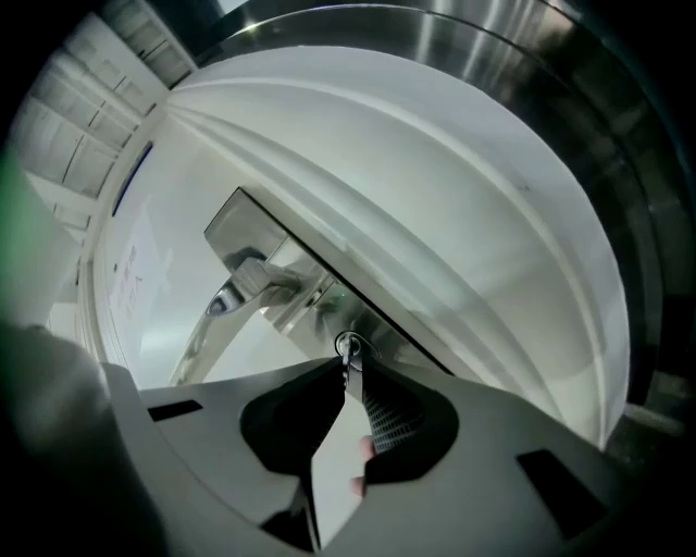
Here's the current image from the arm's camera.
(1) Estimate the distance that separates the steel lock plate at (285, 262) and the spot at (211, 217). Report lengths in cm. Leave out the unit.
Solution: 13.0
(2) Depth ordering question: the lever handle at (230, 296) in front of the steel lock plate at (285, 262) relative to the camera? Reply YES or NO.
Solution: YES
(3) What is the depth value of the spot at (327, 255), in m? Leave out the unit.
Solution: 0.135
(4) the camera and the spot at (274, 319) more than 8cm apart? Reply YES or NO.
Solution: YES
